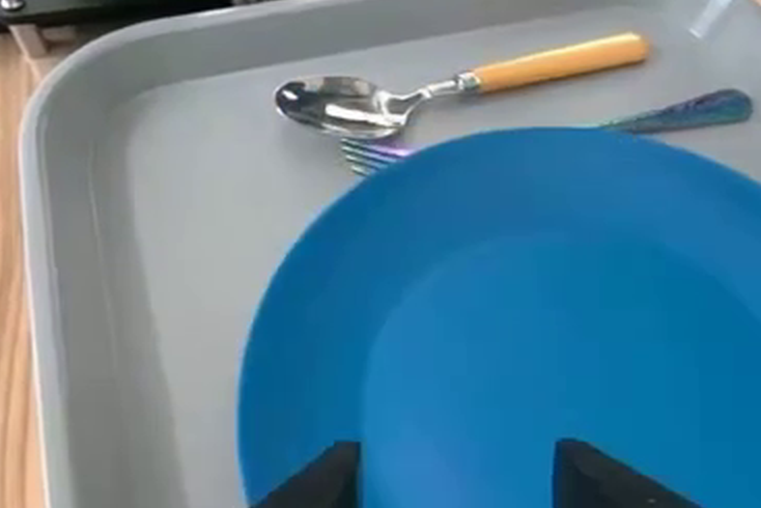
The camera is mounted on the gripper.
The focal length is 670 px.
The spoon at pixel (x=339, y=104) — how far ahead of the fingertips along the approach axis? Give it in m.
0.232
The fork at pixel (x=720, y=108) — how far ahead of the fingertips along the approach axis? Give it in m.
0.253
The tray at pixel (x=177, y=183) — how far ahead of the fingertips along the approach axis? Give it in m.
0.203
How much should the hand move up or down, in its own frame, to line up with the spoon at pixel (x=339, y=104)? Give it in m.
0.059 up
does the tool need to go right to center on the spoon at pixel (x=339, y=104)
no
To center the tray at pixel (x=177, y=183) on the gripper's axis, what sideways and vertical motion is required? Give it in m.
0.110 left / 0.026 up
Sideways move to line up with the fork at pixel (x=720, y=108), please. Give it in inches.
5.7 right
